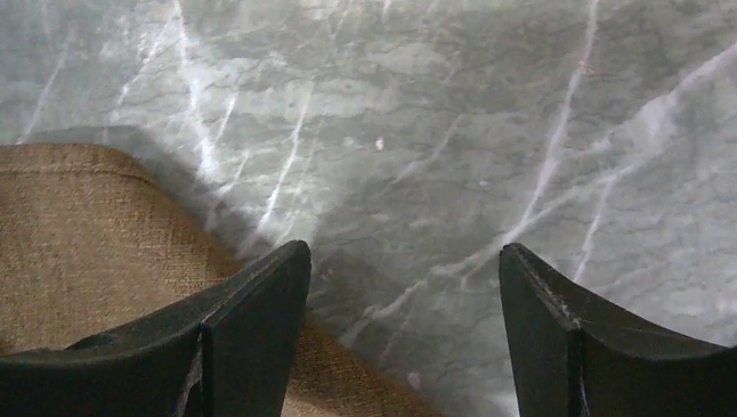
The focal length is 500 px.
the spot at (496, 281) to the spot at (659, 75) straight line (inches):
3.2
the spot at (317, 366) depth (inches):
6.1
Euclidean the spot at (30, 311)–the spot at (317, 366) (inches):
3.9
